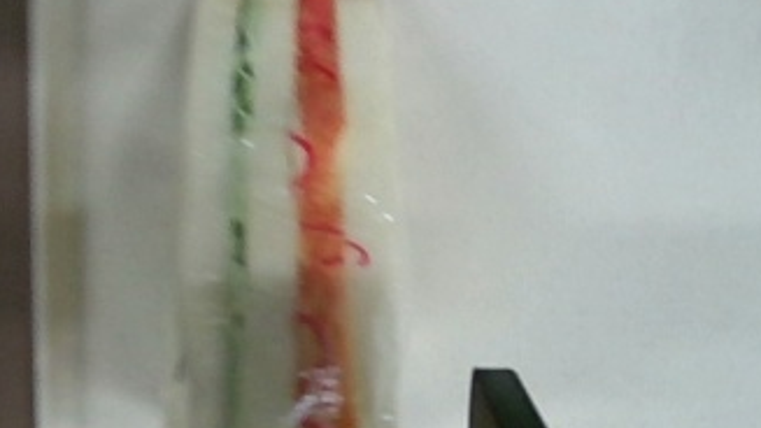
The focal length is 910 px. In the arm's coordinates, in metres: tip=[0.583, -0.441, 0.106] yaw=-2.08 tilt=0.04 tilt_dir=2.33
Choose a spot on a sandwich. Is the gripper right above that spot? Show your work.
Sandwich: pixel (292, 289)
Where the gripper would land: (224, 298)
Offset right in the picture ≈ 0.015 m
Offset up in the picture ≈ 0.002 m
Picture right, in the arm's axes = (cos(yaw), sin(yaw)) = (cos(-2.08), sin(-2.08)) = (-0.487, -0.873)
Picture up, in the arm's axes = (-sin(yaw), cos(yaw)) = (0.873, -0.487)
Move = offset right × picture right + offset up × picture up = 0.015 × (-0.487, -0.873) + 0.002 × (0.873, -0.487) = (-0.006, -0.014) m
New position = tip + move = (0.583, -0.441) + (-0.006, -0.014) = (0.577, -0.455) m
Length of the move = √((-0.006)² + (-0.014)²) = 0.015 m
Lined up (within 0.02 m)? 0.015 < 0.02, so yes
